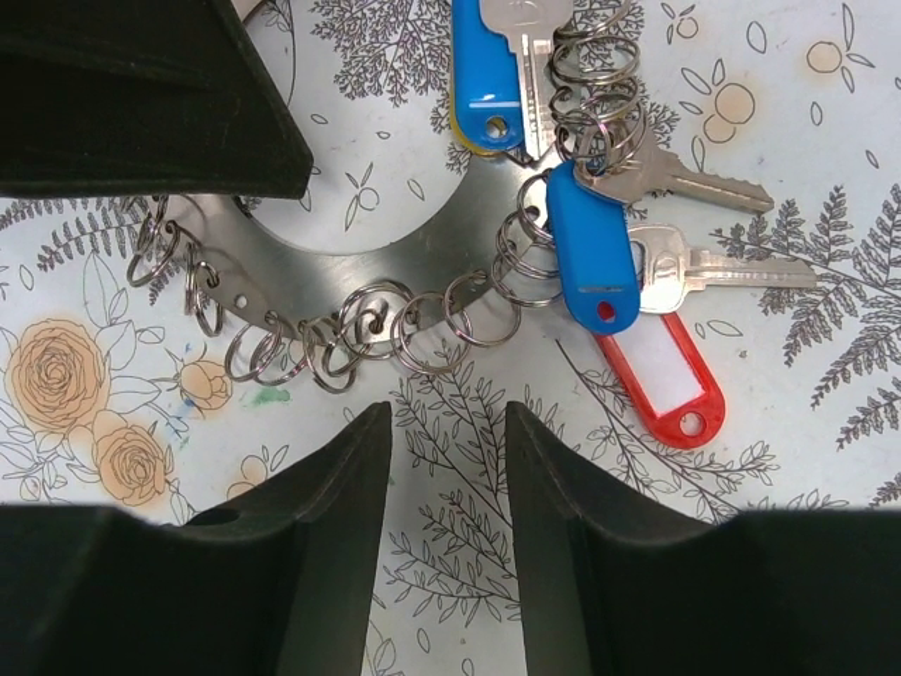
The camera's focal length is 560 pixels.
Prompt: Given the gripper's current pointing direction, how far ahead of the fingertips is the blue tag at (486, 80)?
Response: 2.6 in

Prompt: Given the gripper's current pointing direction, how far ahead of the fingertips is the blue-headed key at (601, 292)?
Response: 0.8 in

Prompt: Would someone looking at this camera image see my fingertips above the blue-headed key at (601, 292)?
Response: no

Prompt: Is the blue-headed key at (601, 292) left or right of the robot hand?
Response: right

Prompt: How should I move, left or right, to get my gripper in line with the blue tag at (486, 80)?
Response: right

